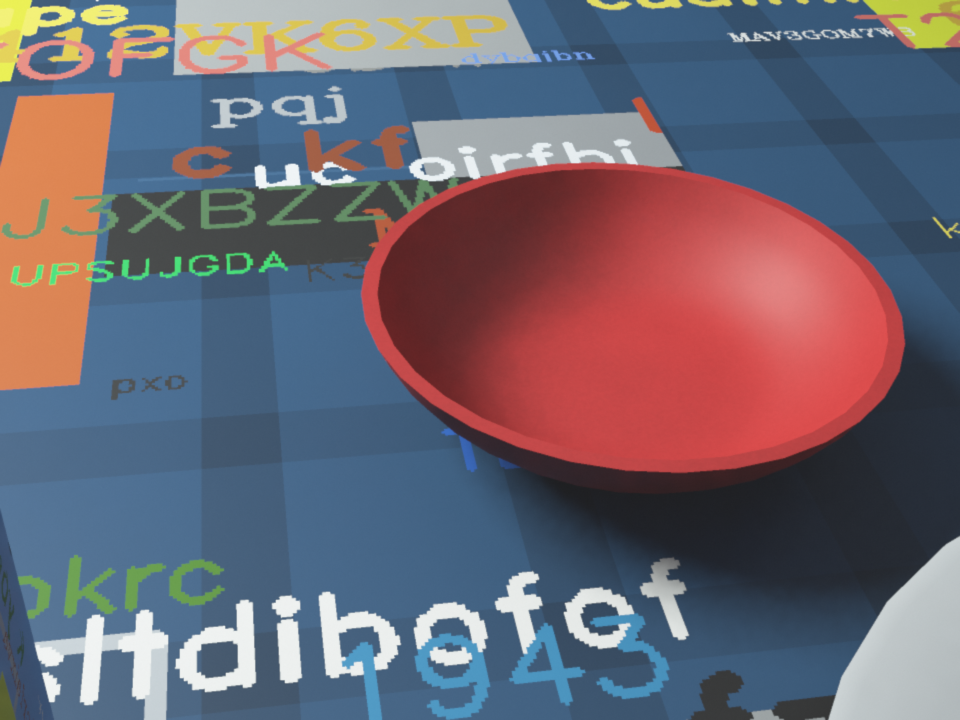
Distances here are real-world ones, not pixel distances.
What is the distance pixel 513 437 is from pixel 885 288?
8.7 cm

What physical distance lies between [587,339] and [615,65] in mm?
145

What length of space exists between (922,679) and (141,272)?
184mm

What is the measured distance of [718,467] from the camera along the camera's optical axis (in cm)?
20.7

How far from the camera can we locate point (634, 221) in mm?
285

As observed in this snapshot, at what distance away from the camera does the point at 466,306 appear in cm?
26.8

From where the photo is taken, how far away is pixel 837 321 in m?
0.256

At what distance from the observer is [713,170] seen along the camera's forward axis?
335mm

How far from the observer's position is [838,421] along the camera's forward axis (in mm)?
217

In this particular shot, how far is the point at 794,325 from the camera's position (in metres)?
0.264

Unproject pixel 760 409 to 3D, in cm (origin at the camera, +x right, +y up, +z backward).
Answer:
(5.4, -1.0, -25.0)

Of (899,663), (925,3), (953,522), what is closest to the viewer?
(899,663)

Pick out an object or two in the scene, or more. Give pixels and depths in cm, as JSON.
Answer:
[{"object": "bowl", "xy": [631, 325], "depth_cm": 27.2}]

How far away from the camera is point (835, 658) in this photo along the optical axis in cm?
20.7

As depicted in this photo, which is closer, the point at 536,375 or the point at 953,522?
the point at 953,522

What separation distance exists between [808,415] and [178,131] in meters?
0.187

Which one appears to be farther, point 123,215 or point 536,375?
point 123,215

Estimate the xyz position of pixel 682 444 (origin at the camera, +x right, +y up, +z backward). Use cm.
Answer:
(3.8, -1.6, -24.2)
